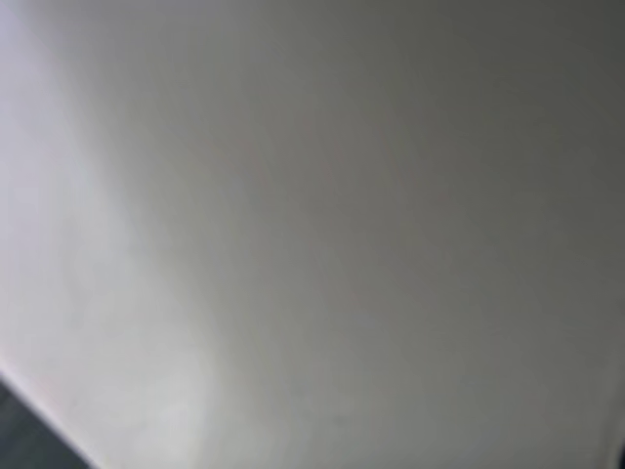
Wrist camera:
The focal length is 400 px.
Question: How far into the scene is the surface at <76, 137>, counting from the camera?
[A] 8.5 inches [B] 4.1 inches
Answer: [B]

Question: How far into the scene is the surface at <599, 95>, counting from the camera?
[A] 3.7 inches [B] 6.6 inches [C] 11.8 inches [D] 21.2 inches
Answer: [A]

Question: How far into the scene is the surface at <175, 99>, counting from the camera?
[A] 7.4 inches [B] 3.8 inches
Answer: [B]

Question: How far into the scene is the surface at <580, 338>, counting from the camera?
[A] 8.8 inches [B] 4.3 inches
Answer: [B]

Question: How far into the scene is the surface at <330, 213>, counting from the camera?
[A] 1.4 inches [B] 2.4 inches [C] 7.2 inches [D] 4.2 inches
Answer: [D]

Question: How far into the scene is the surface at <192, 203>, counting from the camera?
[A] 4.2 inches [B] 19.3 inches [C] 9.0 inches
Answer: [A]

